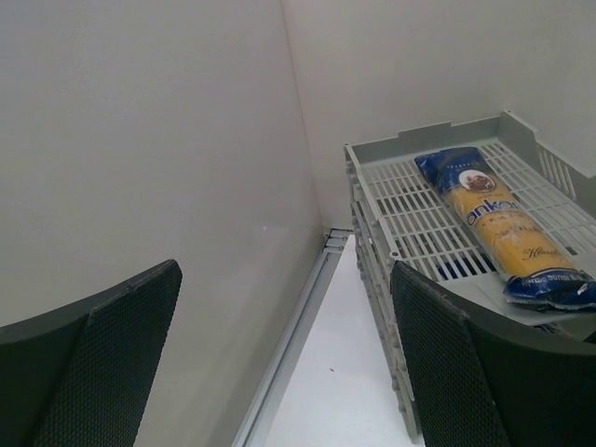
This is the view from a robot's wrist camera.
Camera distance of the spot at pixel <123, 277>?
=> Looks like 320 mm.
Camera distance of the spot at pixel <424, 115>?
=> Looks like 587 mm.
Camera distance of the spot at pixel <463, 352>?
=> Looks like 80 mm.
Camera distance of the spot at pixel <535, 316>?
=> Looks like 308 mm.
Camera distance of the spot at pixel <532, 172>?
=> Looks like 477 mm.
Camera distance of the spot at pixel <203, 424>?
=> Looks like 452 mm.
